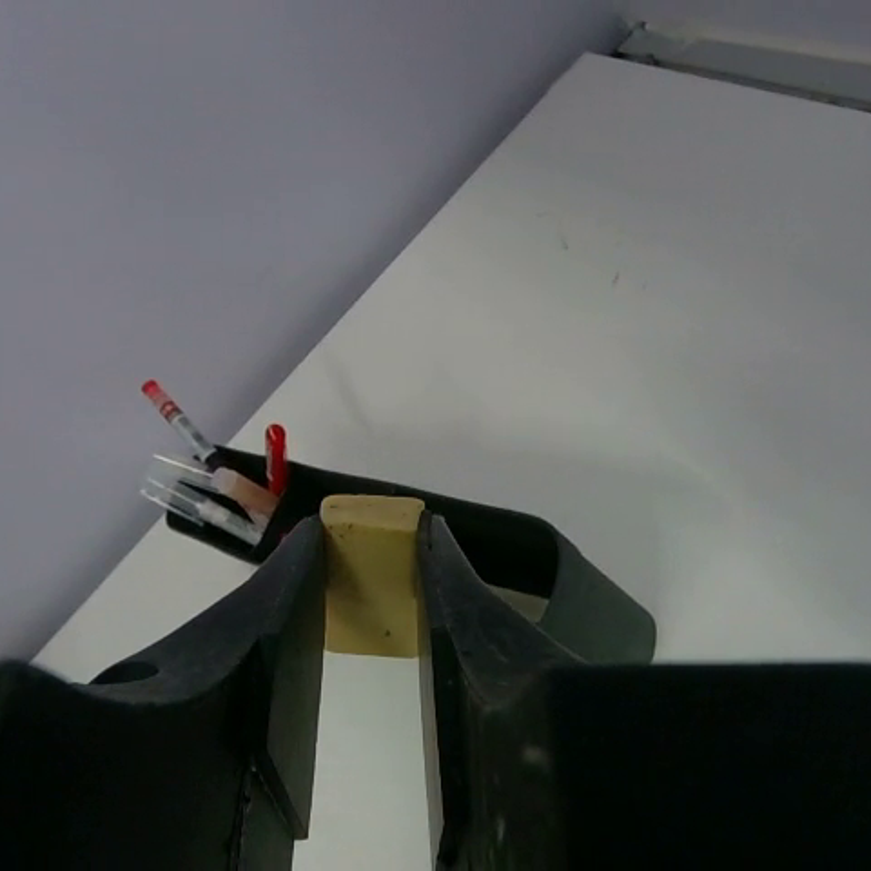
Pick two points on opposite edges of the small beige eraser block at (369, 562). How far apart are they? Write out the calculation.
Physical size ≈ 3.3 cm
Opposite edges: (366, 654), (372, 496)
Apparent size = √((372 − 366)² + (654 − 496)²) = 158 px
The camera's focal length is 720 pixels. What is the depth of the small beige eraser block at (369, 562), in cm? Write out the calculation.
Depth = focal length × physical size ÷ apparent size = 720 × 3.3 ÷ 158 = 15.0 cm
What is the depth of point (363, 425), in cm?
47.4
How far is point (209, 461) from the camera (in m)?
0.379
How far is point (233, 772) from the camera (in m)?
0.068
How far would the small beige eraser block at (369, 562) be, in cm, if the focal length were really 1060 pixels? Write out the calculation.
Depth = focal length × physical size ÷ apparent size = 1060 × 3.3 ÷ 158 = 22.1 cm
